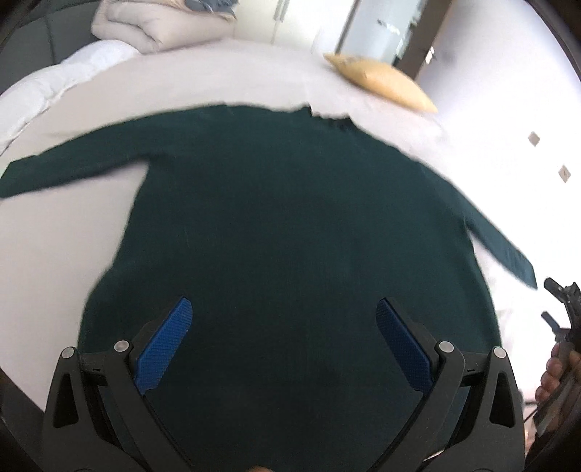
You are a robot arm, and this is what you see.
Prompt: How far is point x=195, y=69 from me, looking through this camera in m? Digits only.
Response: 0.561

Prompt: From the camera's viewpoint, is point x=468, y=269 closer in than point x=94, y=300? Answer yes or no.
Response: No.

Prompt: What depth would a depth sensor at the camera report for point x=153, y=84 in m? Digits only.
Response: 0.453

